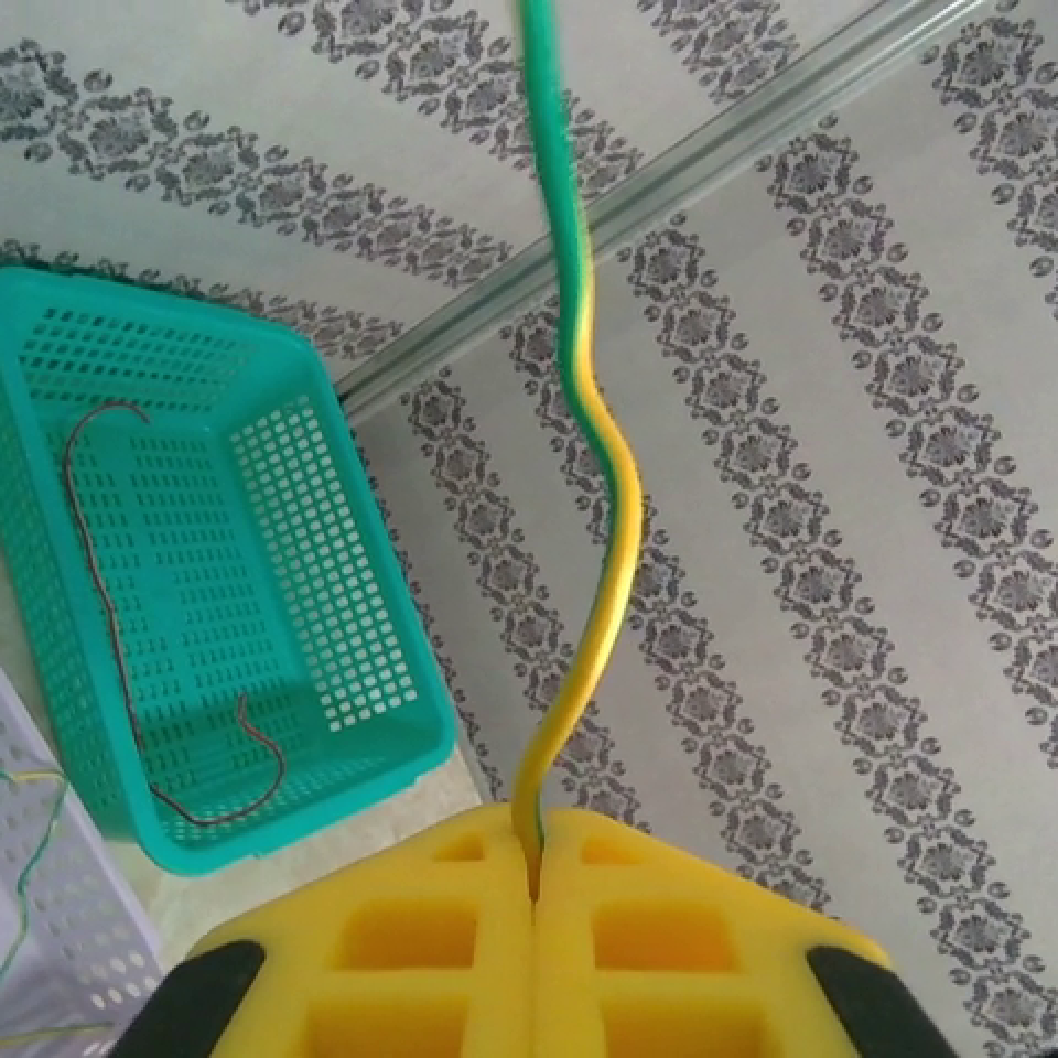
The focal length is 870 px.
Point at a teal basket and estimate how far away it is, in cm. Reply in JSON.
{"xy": [245, 560], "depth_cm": 67.4}
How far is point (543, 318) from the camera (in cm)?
80.4
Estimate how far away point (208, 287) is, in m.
0.624
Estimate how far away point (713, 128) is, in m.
0.687
